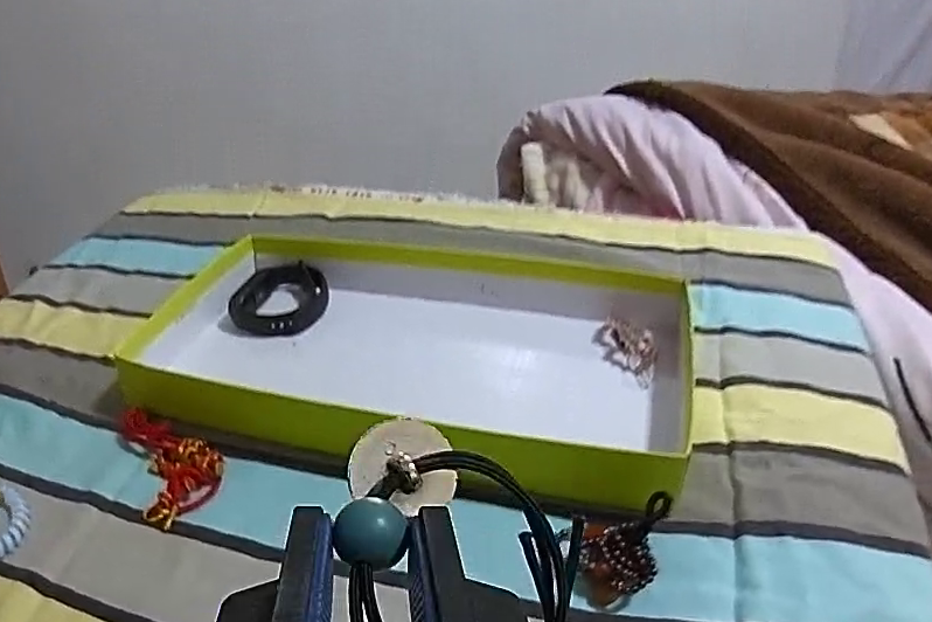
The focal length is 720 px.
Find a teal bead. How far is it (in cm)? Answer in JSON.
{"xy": [370, 533], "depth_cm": 11.6}
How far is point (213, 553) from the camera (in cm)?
28.8
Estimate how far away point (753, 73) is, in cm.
147.6
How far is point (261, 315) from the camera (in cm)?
41.1
